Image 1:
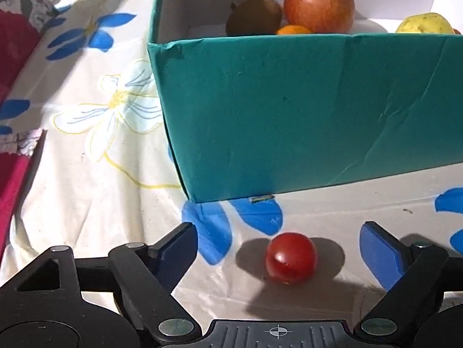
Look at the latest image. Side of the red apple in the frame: right.
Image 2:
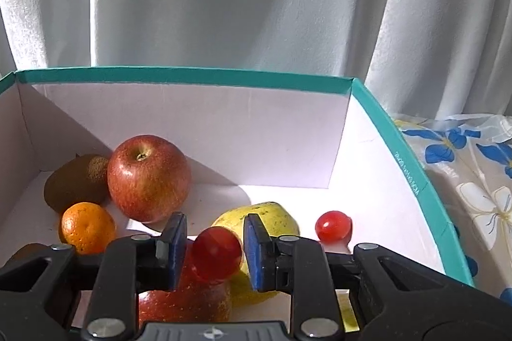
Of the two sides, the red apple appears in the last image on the left.
